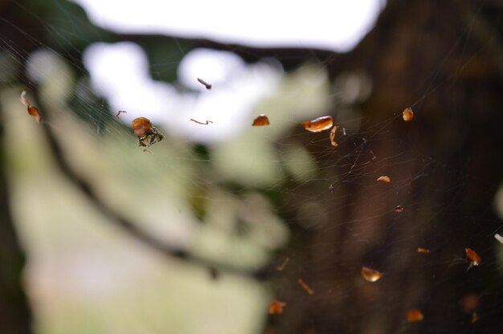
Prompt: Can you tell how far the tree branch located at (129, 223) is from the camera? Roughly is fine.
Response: 4 feet

